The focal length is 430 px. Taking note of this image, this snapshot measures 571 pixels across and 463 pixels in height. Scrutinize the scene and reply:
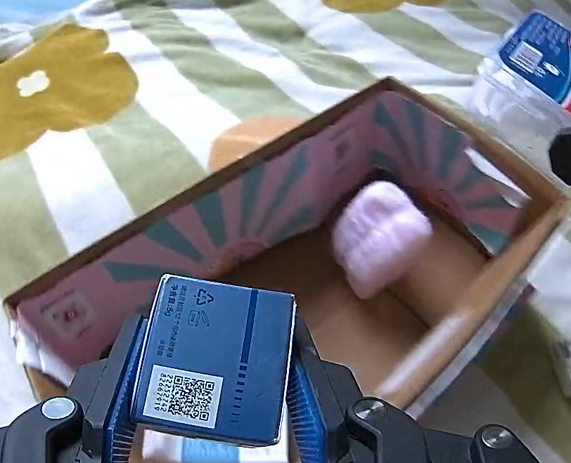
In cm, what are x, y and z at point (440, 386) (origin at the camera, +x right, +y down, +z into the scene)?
(7.5, 7.2, 18.5)

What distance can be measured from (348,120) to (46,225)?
0.265m

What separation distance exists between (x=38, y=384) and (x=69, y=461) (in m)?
0.149

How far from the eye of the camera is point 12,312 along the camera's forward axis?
204mm

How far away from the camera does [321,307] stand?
31.5cm

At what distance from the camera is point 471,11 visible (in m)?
0.572

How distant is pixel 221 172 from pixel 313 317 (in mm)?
125

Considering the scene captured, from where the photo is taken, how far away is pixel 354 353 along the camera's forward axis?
29.4 centimetres

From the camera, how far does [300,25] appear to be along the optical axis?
22.67 inches

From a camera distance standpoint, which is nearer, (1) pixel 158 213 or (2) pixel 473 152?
(1) pixel 158 213

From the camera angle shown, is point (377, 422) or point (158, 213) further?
point (158, 213)

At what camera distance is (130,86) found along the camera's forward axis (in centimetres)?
46.7

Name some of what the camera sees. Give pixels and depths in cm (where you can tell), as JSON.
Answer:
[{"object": "pink roll", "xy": [380, 236], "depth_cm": 27.6}, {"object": "small blue box", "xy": [214, 362], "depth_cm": 9.2}, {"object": "open pink cardboard box", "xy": [524, 239]}]

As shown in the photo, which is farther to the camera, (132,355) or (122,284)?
(122,284)

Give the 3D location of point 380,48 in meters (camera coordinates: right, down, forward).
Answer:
(0.132, -0.239, 0.530)

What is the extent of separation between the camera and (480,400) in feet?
0.904

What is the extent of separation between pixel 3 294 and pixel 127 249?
14.7cm

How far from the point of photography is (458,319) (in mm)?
231
